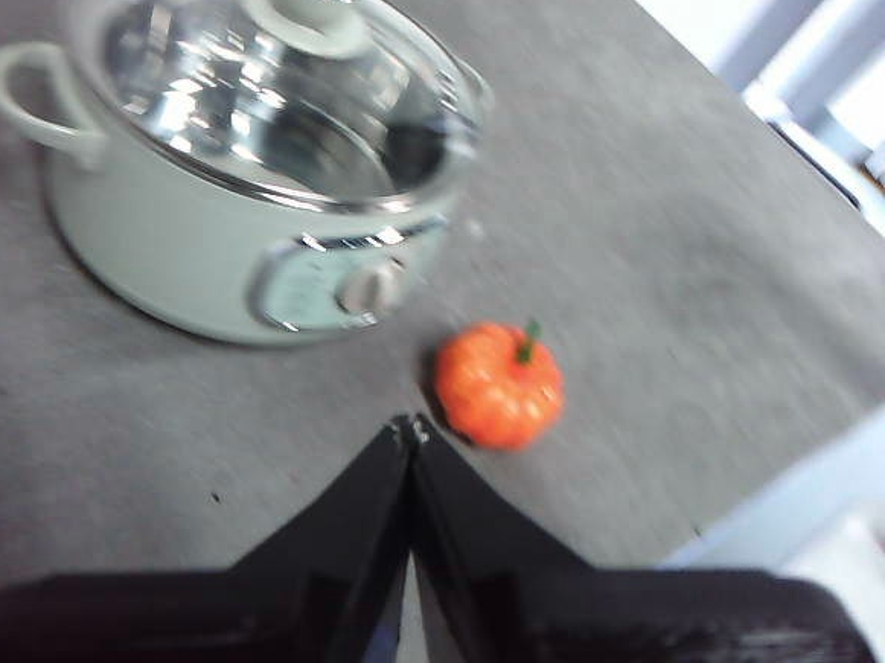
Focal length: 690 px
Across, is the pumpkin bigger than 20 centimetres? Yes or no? No
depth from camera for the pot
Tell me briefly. Depth: 51.9 centimetres.
